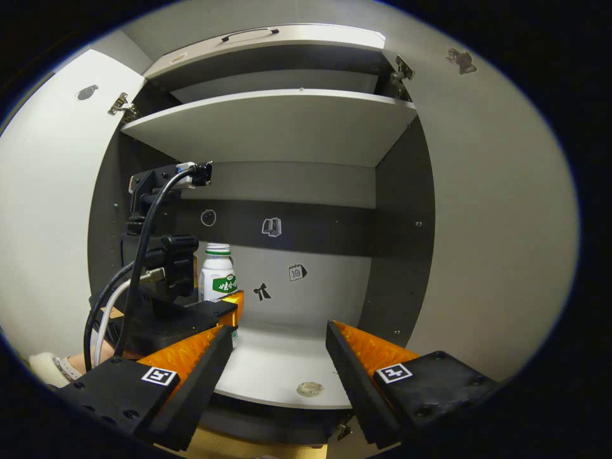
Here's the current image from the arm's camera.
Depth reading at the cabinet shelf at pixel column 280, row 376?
About 24.1 cm.
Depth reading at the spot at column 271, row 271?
About 43.2 cm.
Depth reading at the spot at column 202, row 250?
About 43.9 cm.
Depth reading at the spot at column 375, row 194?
About 43.5 cm.
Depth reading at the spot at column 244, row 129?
About 29.7 cm.
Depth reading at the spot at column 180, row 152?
About 36.9 cm.
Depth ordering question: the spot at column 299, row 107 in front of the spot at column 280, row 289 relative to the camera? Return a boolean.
True
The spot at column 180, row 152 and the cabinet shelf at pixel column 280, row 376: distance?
About 54.6 cm.
